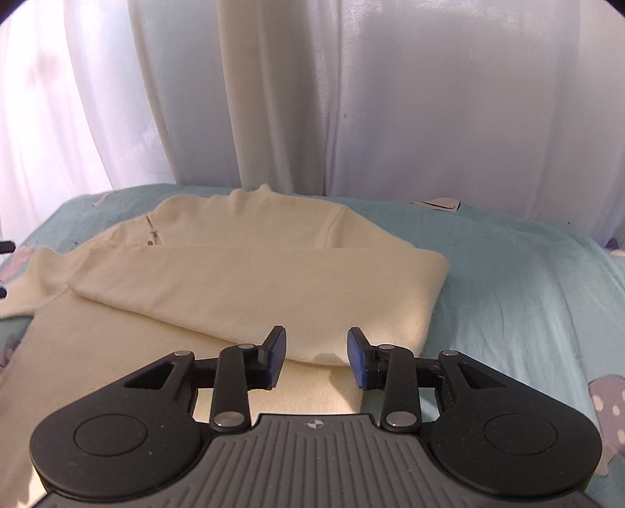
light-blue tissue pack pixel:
can't see any light-blue tissue pack
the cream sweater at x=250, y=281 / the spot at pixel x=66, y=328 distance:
8.4 in
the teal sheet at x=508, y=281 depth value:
8.9 in
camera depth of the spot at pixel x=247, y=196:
14.2 in
